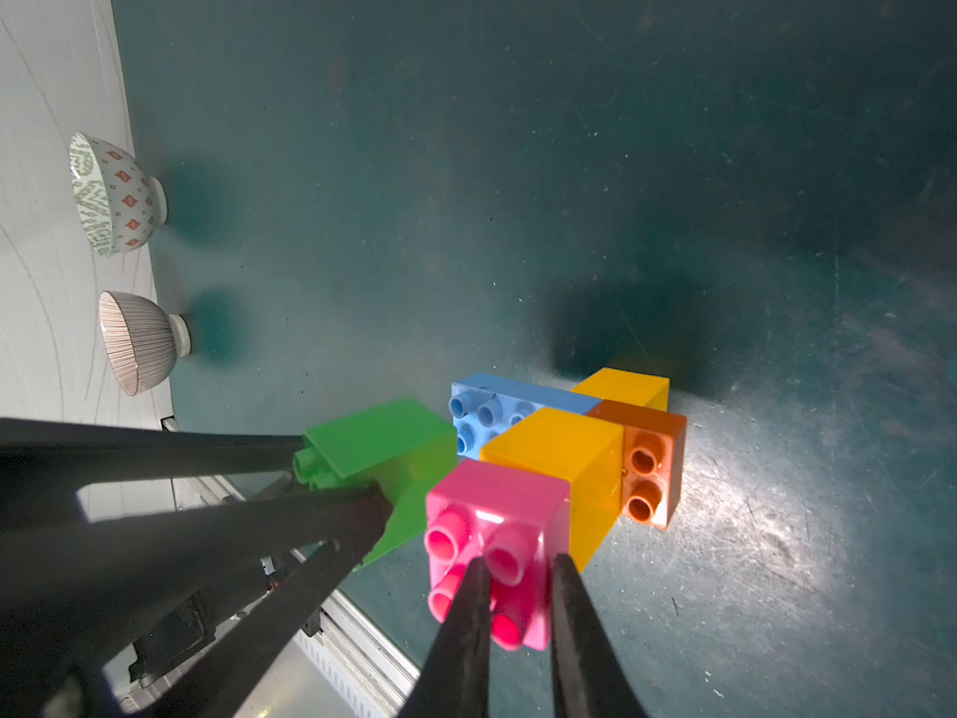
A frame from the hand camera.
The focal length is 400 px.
Prompt: From where this photo was taken, how far away is the yellow brick seen at [563, 444] in m?
Response: 0.118 meters.

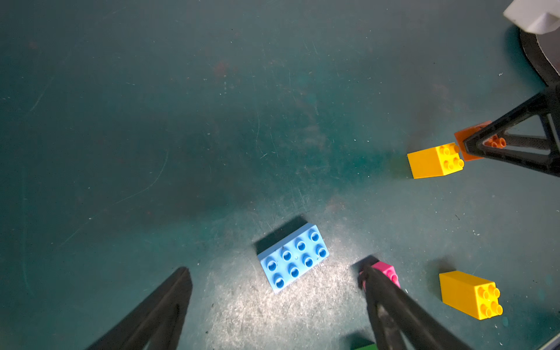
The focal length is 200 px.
Prompt: From where this photo was taken, how far away is the long blue plastic brick seen at [292, 257] in m?
Response: 0.179 meters.

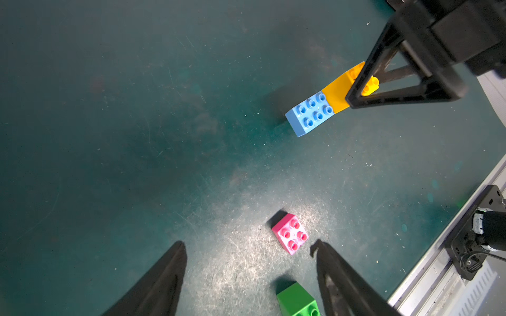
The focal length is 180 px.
Prompt: From where this photo was taken, how far away is the blue brick seen at [311, 112] in m?
Response: 0.202 meters.

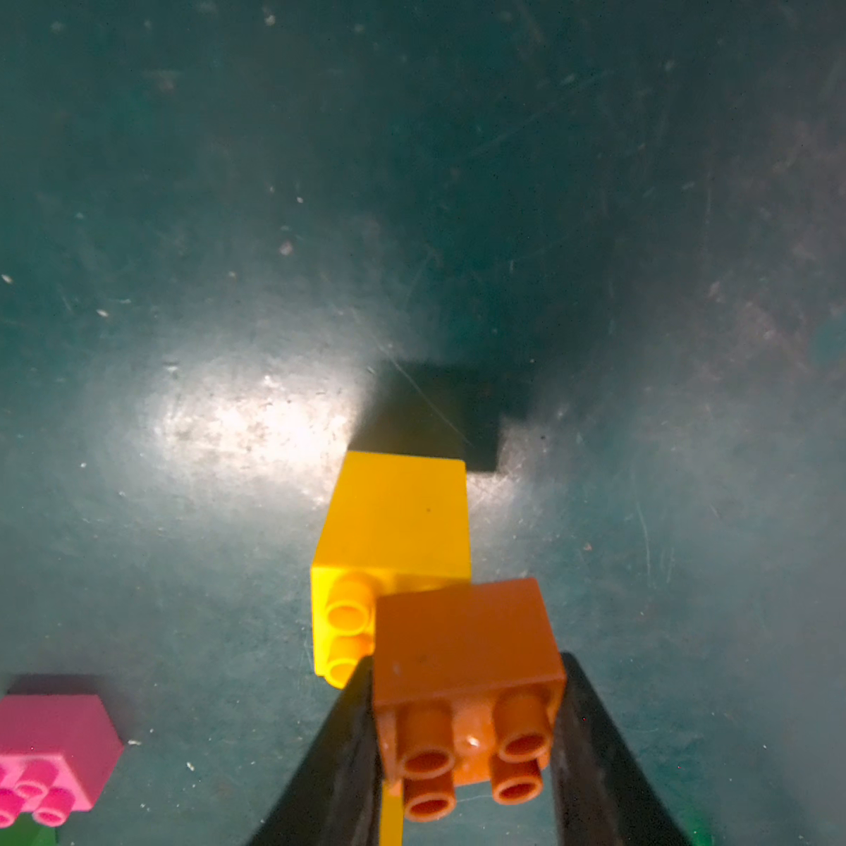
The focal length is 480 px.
Prompt: From where this photo was taken, how far away is the orange square brick seen at [469, 677] in m?
Response: 0.071 meters.

